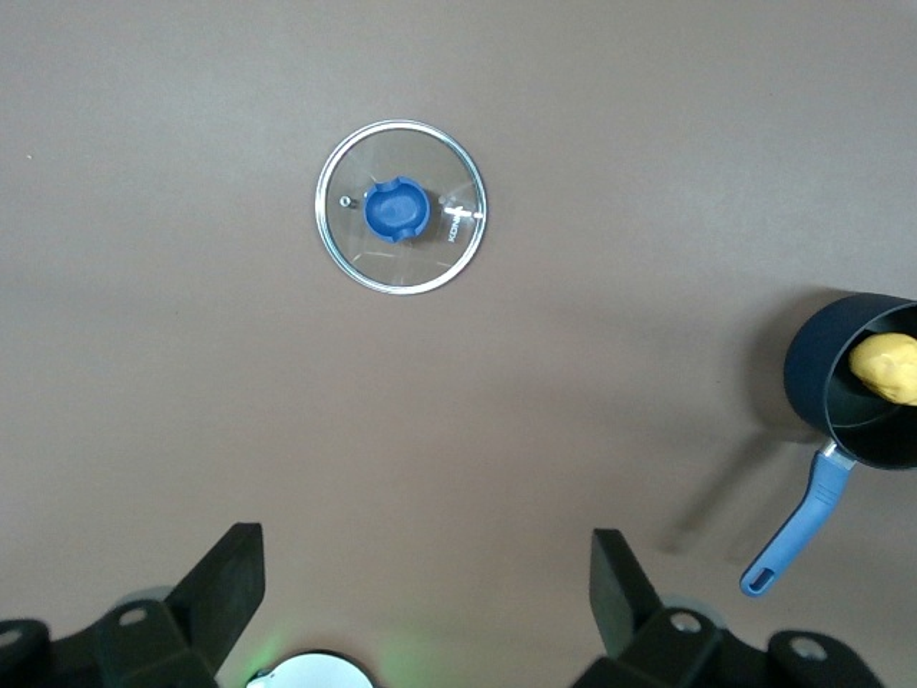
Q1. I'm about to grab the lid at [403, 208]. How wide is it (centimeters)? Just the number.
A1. 17.4

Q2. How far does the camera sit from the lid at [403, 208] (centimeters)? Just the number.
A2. 51.8

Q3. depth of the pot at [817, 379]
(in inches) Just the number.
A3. 21.1

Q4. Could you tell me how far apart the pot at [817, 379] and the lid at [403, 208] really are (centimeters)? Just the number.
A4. 43.2

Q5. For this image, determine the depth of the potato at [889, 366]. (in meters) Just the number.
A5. 0.528

